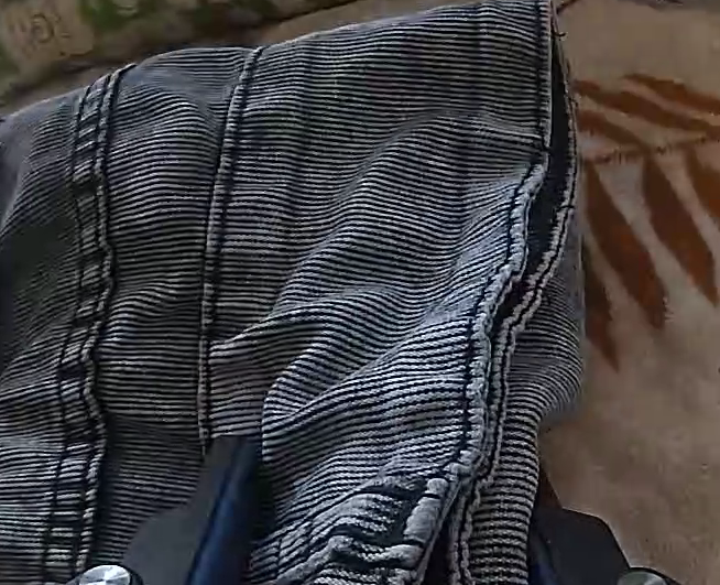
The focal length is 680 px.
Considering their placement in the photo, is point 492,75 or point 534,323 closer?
point 534,323

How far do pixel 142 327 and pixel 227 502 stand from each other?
0.049 m

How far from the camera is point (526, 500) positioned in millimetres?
92

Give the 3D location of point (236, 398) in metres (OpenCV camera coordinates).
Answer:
(-0.022, 0.019, 0.121)

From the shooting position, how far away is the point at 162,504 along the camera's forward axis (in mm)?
117

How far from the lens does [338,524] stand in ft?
0.293

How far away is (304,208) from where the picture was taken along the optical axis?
0.132 meters

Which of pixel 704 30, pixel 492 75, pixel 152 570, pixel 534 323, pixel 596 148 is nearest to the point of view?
pixel 152 570

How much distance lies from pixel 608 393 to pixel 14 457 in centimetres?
12.7

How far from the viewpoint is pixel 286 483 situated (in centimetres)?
10.5

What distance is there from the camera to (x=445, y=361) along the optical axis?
0.099 m

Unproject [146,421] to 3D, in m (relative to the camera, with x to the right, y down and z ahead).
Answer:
(-0.041, 0.025, 0.125)

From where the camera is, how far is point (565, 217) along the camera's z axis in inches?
4.68

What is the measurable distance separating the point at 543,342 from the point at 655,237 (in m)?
0.069

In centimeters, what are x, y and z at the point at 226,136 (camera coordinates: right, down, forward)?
(-2.8, -3.3, 14.0)

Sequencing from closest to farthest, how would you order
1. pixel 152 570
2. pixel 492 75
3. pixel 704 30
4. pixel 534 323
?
pixel 152 570 < pixel 534 323 < pixel 492 75 < pixel 704 30

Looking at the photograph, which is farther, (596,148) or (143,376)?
(596,148)

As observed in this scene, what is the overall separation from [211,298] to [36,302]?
49mm

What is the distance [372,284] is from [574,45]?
0.503ft

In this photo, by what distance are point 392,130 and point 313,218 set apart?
2.4 centimetres

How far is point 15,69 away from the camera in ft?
1.003

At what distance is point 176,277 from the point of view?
0.133 meters

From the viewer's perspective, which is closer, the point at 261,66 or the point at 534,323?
the point at 534,323
